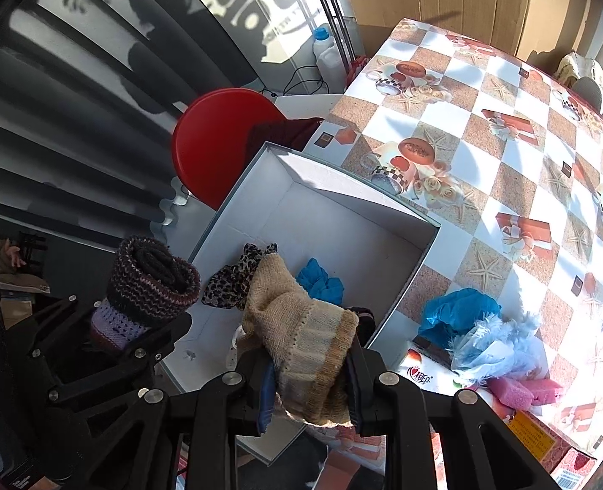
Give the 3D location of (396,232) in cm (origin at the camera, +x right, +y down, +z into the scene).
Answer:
(11.2, -1.6, 29.2)

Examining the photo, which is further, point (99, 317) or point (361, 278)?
point (361, 278)

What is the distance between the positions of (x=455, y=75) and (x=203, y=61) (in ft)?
3.191

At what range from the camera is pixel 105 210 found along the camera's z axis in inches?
32.85

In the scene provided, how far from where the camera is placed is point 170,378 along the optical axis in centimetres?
24.5

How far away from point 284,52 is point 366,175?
862 millimetres

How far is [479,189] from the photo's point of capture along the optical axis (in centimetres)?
27.7

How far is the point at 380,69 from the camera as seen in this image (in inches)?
14.18

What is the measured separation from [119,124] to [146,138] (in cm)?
14.6

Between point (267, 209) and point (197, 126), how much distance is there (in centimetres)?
35.9

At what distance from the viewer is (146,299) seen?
0.117 m

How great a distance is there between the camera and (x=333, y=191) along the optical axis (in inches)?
11.99

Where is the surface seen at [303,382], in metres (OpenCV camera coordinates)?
(0.000, 0.048, 0.082)

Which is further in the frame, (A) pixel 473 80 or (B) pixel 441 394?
(A) pixel 473 80

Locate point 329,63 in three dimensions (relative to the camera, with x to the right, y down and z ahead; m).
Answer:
(0.103, -0.724, 0.847)

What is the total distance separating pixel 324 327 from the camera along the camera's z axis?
0.093 metres

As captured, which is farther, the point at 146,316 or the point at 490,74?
the point at 490,74

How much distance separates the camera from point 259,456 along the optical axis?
7.67 inches

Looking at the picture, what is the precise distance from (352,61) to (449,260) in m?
0.816

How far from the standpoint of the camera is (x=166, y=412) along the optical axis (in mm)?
59

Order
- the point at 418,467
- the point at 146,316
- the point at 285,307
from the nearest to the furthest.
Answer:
1. the point at 418,467
2. the point at 285,307
3. the point at 146,316

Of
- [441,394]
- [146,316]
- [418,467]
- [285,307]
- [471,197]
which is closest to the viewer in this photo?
[418,467]

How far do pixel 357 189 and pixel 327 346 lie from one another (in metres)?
0.199
